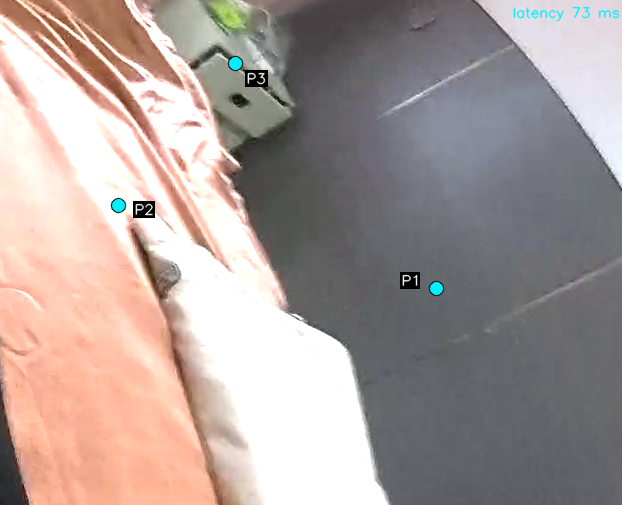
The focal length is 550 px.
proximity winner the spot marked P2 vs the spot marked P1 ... the spot marked P2
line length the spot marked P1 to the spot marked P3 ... 84.3 cm
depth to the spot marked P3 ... 153.6 cm
